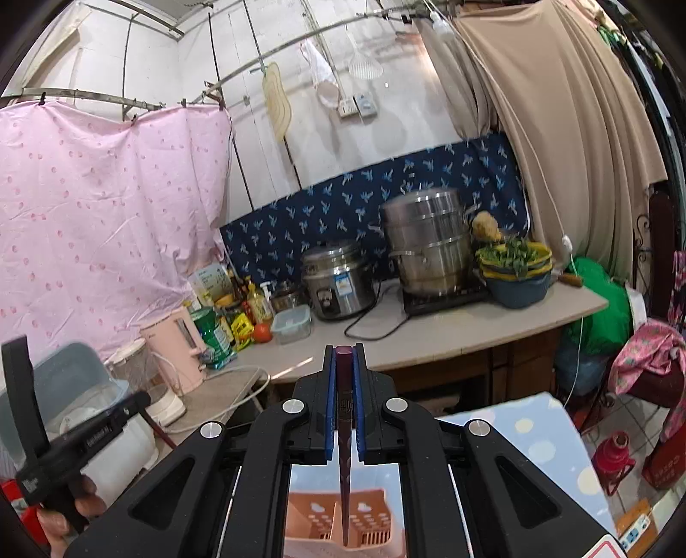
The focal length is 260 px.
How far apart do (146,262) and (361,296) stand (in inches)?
32.36

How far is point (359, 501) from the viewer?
226mm

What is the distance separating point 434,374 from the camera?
0.738 metres

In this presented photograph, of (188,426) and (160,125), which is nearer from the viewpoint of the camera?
(188,426)

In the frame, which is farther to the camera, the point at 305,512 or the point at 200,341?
the point at 200,341

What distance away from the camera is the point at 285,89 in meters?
1.054

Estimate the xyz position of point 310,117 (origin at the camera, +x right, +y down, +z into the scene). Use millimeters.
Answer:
(-167, -830, 1094)

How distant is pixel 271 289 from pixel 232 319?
27.9cm

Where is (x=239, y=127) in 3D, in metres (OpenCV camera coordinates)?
(-0.565, -0.859, 1.149)

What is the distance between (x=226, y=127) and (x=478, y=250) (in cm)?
131.5

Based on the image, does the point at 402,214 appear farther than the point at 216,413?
Yes

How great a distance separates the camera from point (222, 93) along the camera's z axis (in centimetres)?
108.0

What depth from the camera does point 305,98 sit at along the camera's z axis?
106.1cm

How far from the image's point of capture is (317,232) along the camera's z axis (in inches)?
45.92

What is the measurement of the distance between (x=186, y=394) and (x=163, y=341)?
0.180 meters

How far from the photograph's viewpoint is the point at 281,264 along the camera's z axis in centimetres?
127.7

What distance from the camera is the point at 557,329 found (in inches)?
25.21
